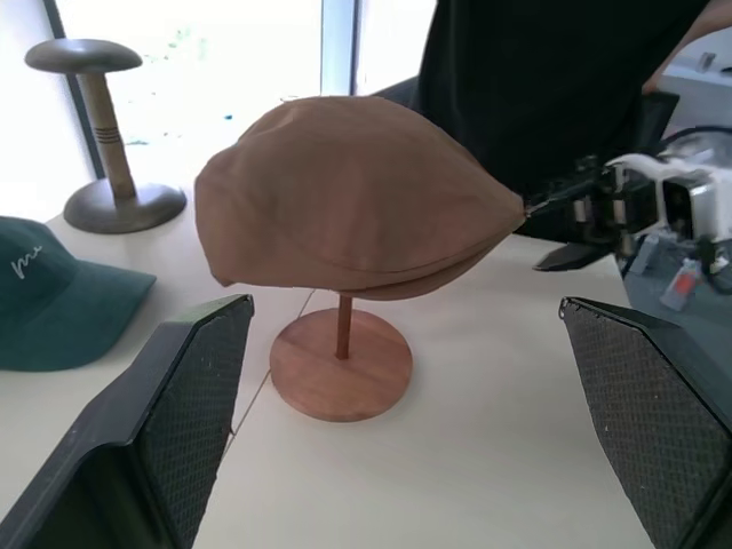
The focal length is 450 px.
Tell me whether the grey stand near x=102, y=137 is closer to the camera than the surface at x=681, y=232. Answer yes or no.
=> no
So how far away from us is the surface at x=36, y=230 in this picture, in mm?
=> roughly 445 mm
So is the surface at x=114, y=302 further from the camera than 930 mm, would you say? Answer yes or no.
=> no
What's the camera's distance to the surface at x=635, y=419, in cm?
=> roughly 7.7 cm
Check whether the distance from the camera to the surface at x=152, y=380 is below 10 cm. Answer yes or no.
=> yes
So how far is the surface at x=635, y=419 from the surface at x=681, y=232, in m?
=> roughly 0.341 m
